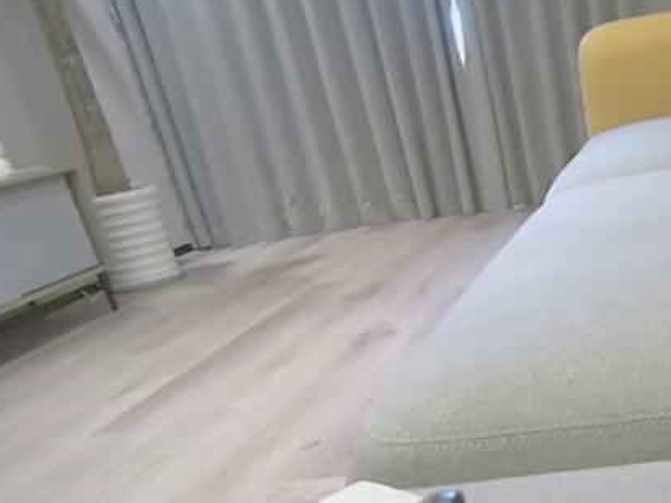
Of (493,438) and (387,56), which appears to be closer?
(493,438)

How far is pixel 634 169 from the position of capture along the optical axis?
1.59 meters

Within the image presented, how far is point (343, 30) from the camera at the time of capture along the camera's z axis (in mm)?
3818

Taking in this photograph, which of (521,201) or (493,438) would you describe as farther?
(521,201)

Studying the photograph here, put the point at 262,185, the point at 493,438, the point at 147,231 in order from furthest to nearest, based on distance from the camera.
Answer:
the point at 262,185
the point at 147,231
the point at 493,438

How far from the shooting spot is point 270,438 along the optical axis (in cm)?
162.0

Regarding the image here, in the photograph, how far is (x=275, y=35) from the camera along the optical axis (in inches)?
154.56

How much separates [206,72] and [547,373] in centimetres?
360.9

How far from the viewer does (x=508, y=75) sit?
3.60m

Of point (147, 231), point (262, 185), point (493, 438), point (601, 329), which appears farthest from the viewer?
point (262, 185)

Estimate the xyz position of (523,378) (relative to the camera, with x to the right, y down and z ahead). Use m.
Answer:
(0.136, 0.091, 0.616)

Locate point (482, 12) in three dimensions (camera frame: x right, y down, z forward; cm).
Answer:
(60.5, -97.5, 358.8)

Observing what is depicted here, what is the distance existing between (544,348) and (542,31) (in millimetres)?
3103

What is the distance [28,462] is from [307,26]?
8.175 feet

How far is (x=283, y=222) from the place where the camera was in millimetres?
4089

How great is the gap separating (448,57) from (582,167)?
1901mm

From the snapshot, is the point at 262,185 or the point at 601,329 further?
the point at 262,185

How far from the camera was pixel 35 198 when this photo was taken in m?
3.00

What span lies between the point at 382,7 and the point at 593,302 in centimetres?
319.0

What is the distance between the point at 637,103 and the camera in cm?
262.3

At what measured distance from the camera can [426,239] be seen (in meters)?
3.31

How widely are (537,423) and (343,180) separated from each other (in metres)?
3.41

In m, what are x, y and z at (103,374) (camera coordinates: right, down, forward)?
(-0.584, 0.334, 2.391)
